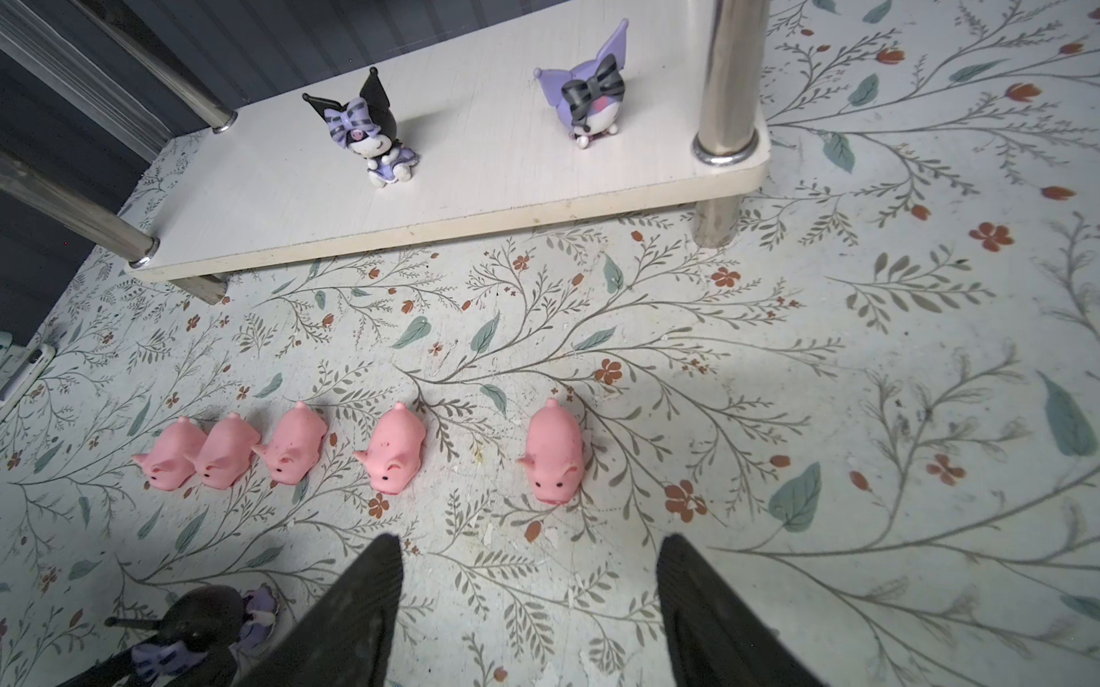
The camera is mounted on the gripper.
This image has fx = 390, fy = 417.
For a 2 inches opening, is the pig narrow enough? Yes
